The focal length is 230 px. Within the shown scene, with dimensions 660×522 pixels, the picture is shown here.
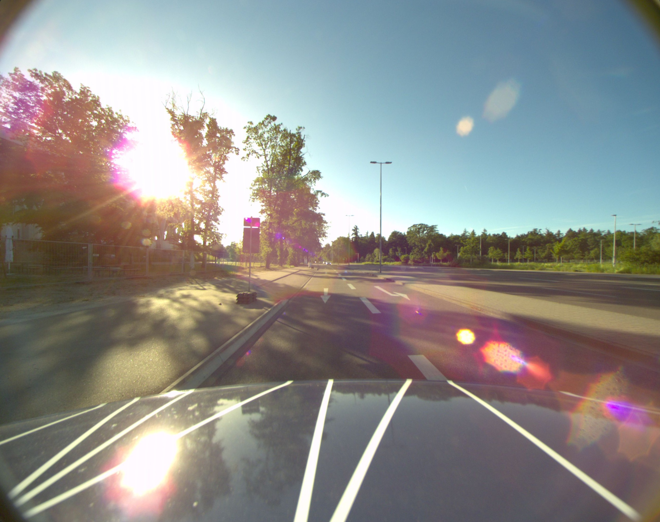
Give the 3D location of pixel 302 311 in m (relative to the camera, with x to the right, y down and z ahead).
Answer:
(-1.01, 1.65, 8.02)

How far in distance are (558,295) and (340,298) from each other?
9075 mm

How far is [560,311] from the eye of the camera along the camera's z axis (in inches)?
251

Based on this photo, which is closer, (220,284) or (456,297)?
(456,297)

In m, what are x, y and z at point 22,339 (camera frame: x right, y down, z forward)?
(-5.88, 1.44, 4.41)

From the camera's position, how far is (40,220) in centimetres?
2001

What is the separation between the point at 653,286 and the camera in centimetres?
1227

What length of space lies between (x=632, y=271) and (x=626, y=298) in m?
17.8

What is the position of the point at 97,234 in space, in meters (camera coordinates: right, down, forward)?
(-24.58, -3.05, 24.34)

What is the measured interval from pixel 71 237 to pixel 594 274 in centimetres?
4686

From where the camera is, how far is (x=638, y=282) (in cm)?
1410

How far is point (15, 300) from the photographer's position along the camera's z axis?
769 centimetres

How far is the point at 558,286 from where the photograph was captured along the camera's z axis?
12.5 m

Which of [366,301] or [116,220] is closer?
[366,301]

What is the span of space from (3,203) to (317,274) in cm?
2322

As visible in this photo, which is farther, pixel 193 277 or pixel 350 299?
pixel 193 277

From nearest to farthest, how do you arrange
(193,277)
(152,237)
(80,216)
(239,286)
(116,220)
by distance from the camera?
(239,286) < (193,277) < (80,216) < (116,220) < (152,237)

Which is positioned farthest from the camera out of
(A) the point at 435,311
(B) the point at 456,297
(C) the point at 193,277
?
(C) the point at 193,277

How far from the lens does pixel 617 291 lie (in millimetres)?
10413

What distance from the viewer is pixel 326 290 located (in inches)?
530

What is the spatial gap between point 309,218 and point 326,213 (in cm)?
560

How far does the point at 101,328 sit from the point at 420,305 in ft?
29.1

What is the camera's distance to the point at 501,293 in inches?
418
